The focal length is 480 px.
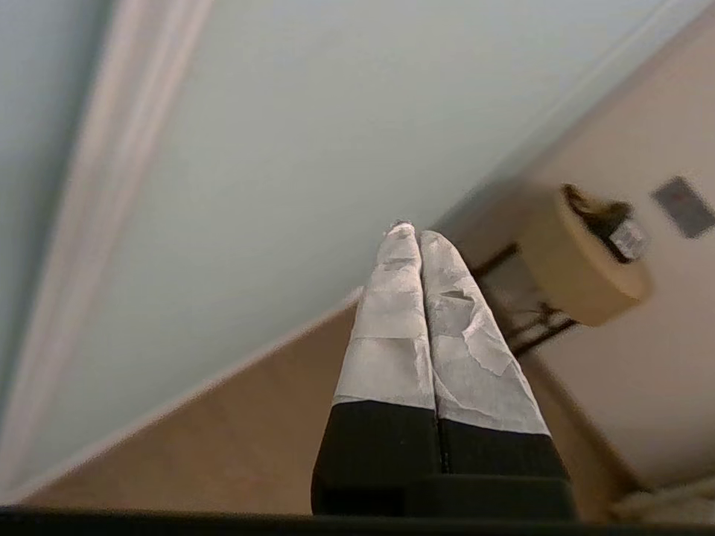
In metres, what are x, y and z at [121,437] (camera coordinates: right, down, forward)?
(-0.478, 0.343, 0.977)

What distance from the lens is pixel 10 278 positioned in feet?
1.19

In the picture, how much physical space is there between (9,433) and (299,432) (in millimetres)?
751

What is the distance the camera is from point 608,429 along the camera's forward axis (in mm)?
2001

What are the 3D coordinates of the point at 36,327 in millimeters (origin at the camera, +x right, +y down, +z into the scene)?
(-289, 54, 437)

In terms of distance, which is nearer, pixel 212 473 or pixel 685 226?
pixel 212 473

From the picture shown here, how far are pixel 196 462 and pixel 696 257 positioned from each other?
1586mm

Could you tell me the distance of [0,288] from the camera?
364mm

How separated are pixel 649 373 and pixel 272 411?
4.656ft

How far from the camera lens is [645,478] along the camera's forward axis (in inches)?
78.01

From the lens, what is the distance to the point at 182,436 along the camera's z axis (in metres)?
1.09

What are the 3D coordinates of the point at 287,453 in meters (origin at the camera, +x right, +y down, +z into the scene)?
(-0.175, 0.463, 1.197)

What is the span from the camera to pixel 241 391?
4.062 feet

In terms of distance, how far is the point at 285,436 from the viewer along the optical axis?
1227 mm

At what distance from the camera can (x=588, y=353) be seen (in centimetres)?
194.2

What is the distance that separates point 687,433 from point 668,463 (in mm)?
212

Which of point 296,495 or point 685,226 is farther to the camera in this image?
point 685,226

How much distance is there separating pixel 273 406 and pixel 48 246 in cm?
98.4

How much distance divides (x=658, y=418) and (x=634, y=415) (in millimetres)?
88

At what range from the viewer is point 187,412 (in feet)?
3.68
